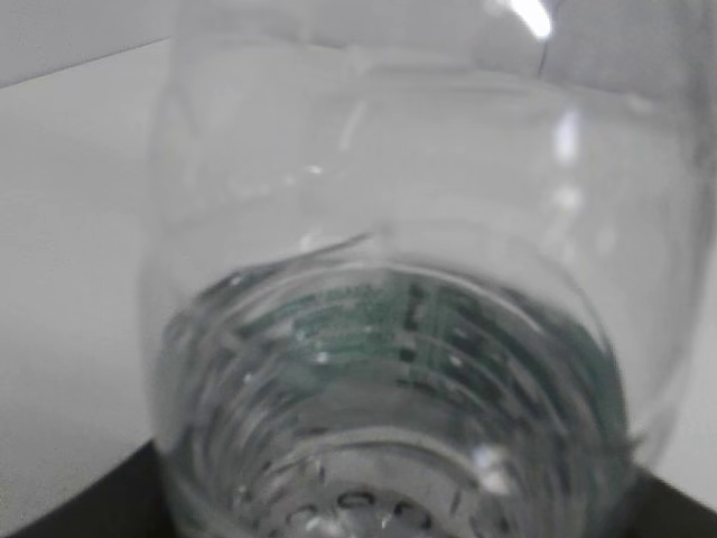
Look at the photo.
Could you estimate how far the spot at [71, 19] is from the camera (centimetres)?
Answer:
Maybe 37.8 cm.
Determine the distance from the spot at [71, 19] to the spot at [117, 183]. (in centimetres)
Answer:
That's roughly 16.8 cm.
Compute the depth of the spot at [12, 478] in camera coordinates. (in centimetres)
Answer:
Looks like 15.0 cm.
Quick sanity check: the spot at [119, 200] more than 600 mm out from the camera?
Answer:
nope
